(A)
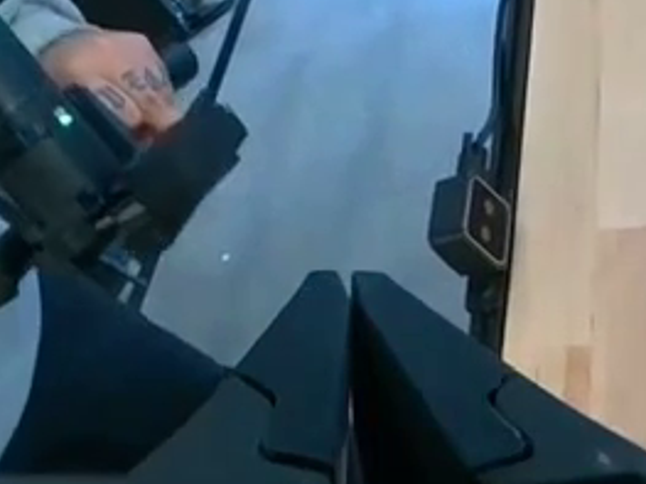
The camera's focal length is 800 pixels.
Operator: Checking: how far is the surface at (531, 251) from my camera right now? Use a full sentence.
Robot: As far as I can tell, the surface at (531, 251) is 47.7 cm from the camera.
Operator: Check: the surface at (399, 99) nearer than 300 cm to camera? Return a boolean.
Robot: true
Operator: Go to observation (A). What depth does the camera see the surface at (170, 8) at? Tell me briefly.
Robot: The camera depth at the surface at (170, 8) is 283.9 cm.
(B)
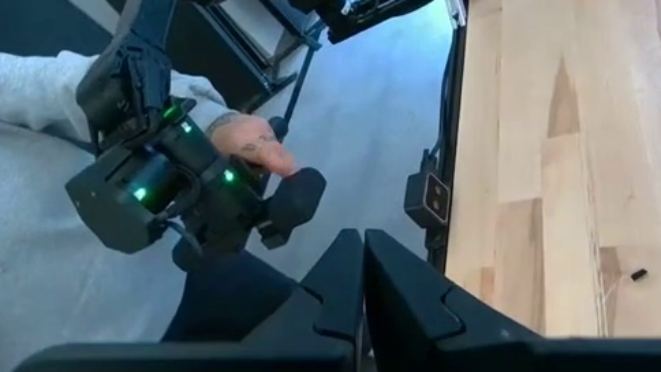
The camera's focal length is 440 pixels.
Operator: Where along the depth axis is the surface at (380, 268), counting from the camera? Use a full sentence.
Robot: Along the camera's viewing axis, the surface at (380, 268) is 8.3 cm out.
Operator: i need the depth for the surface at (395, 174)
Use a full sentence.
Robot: The estimated depth of the surface at (395, 174) from the camera is 178.0 cm.
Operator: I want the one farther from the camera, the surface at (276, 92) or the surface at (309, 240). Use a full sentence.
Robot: Of the surface at (276, 92) and the surface at (309, 240), the more remote from the camera is the surface at (276, 92).
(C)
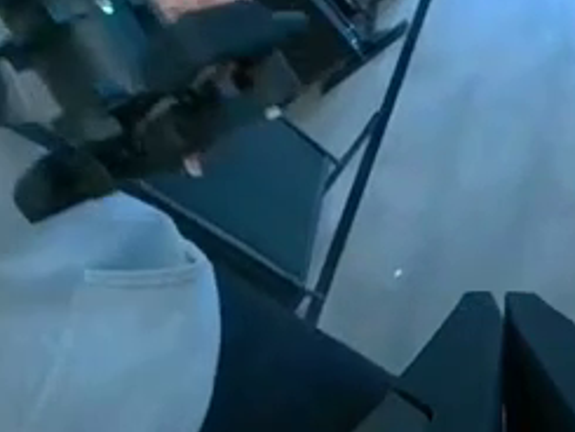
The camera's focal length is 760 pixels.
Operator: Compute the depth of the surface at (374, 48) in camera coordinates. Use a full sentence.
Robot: The range from the camera to the surface at (374, 48) is 291.6 cm.
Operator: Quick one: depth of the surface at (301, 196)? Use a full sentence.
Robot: Relative to the camera, the surface at (301, 196) sits at a depth of 245.1 cm.
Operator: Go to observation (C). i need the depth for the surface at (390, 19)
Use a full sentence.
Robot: The distance from the camera to the surface at (390, 19) is 294.7 cm.
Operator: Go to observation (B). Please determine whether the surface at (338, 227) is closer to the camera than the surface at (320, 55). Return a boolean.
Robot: true
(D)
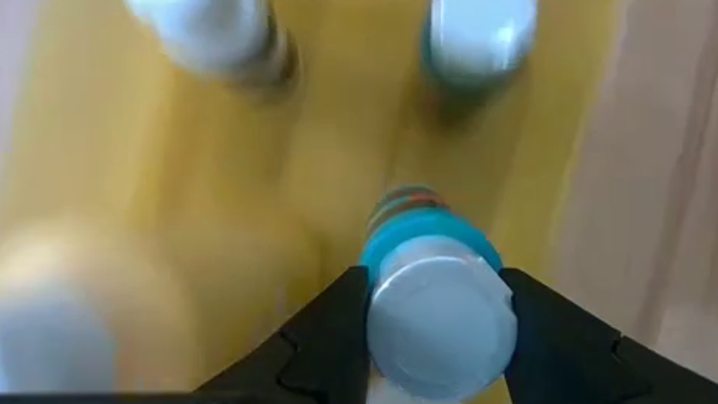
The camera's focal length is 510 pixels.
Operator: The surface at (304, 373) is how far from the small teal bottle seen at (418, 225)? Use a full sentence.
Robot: A straight line from the small teal bottle seen at (418, 225) to the surface at (304, 373) would be 5.8 cm long.
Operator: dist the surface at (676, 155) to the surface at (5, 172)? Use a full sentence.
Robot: As the crow flies, the surface at (676, 155) to the surface at (5, 172) is 30.8 cm.
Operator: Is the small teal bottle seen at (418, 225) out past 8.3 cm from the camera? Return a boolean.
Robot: true
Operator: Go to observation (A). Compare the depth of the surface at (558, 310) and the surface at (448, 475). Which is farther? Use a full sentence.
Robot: Of the pair the surface at (558, 310) and the surface at (448, 475), the one farther out is the surface at (558, 310).
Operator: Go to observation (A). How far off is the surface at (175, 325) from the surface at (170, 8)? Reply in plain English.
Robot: Straight-line distance, the surface at (170, 8) to the surface at (175, 325): 135.8 cm.
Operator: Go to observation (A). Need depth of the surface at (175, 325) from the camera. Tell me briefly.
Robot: The surface at (175, 325) sits 201.6 cm from the camera.
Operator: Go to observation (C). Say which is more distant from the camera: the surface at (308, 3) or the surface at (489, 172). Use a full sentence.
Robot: Comparing the surface at (308, 3) with the surface at (489, 172), the object at greater depth is the surface at (308, 3).
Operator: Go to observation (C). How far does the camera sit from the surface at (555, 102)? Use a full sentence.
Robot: Along the camera's viewing axis, the surface at (555, 102) is 191.4 cm out.
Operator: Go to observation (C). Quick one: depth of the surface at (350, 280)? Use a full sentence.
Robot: The estimated depth of the surface at (350, 280) from the camera is 217.2 cm.
